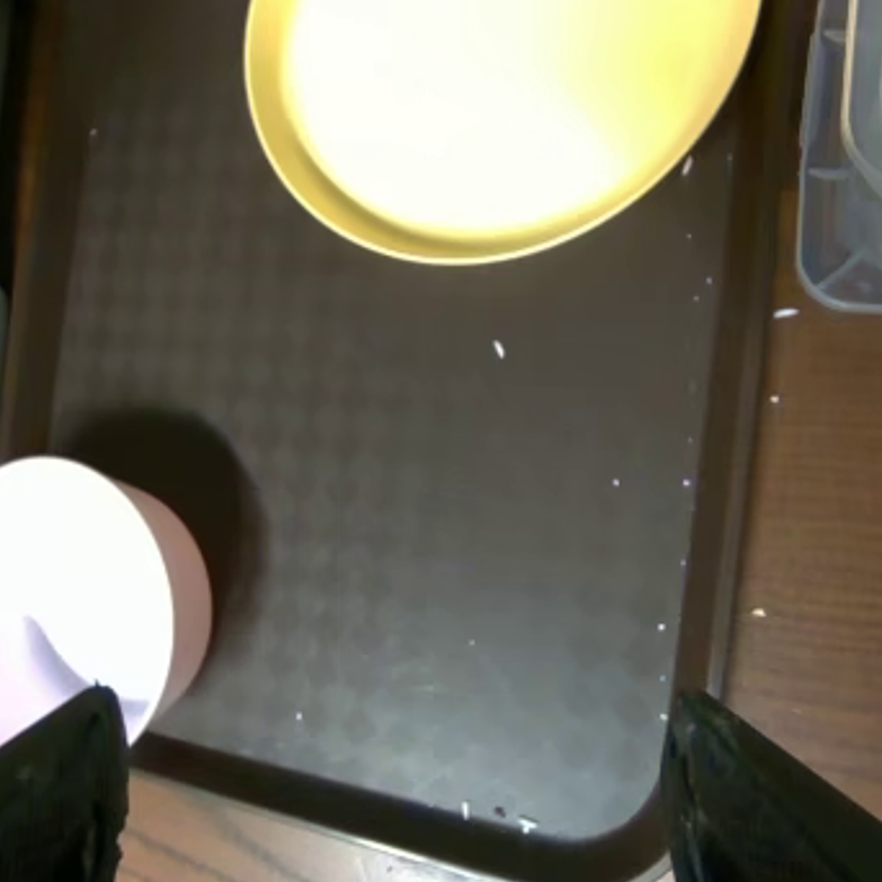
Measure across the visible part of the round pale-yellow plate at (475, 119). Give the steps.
Actual size ≈ 16.2 cm
Edges: (256, 128), (702, 128)
Size in the image = 702 - 256 = 446 px
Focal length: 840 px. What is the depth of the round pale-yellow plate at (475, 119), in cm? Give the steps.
Distance from the camera = focal length * actual size / size in the image = 840 * 16.2 / 446 = 30.5 cm
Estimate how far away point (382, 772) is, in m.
0.313
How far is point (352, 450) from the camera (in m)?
0.323
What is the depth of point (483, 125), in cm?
30.8
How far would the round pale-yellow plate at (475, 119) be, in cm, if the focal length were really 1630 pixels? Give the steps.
Distance from the camera = focal length * actual size / size in the image = 1630 * 16.2 / 446 = 59.2 cm
